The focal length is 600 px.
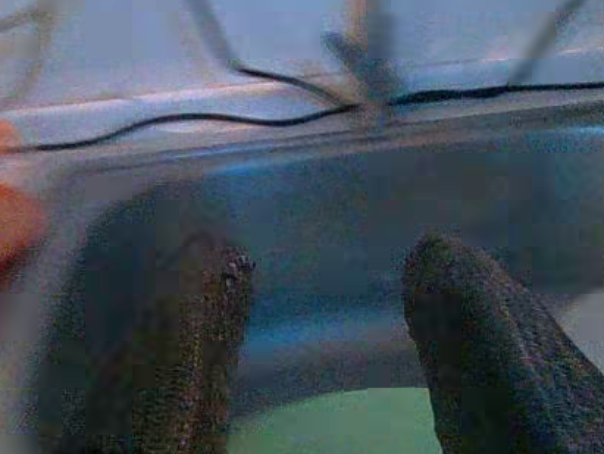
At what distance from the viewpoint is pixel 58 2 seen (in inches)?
18.29

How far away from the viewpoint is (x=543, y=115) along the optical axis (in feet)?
1.696

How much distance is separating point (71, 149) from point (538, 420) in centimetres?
50.4

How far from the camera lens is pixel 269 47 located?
52.2 centimetres

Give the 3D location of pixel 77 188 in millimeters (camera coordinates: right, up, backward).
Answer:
(-163, 27, -421)

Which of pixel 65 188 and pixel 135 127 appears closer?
pixel 65 188

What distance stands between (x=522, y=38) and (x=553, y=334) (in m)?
0.565

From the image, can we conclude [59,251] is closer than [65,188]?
Yes

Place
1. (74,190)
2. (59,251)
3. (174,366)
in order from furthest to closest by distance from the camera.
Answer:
(74,190), (59,251), (174,366)

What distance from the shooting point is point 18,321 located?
0.255 metres

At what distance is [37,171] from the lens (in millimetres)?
454

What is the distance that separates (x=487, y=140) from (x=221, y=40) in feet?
0.787

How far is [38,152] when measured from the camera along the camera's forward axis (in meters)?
0.498

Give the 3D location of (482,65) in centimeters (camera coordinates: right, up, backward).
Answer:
(17.1, 15.4, -57.3)

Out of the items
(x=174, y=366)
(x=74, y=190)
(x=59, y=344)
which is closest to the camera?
(x=174, y=366)

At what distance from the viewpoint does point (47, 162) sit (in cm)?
47.1

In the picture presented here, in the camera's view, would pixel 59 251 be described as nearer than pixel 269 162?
Yes

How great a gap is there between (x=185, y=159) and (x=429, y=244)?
0.387 metres

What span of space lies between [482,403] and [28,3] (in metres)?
0.495

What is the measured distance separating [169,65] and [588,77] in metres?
0.403

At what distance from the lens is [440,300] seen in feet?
0.285

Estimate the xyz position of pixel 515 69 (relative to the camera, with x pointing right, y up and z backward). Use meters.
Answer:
(0.203, 0.150, -0.578)

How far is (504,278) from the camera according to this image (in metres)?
0.084
